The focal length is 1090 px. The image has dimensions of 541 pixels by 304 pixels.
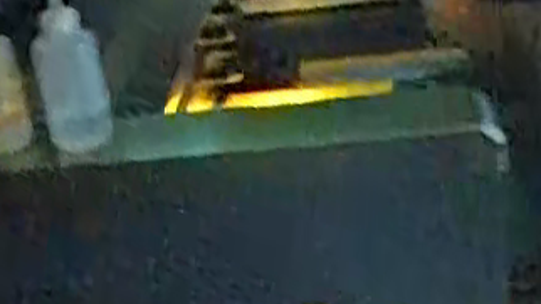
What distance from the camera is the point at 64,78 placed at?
1376mm

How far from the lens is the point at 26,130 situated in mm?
1379

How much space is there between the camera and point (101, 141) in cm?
140.3

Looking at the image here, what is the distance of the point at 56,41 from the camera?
4.401 ft

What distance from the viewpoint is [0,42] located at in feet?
4.342

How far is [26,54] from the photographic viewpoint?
4.513 feet

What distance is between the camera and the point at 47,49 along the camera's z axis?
1358 mm

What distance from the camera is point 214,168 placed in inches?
50.33

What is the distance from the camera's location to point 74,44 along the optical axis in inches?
52.91

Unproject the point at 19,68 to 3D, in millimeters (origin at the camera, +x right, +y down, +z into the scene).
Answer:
(-301, -100, 1334)
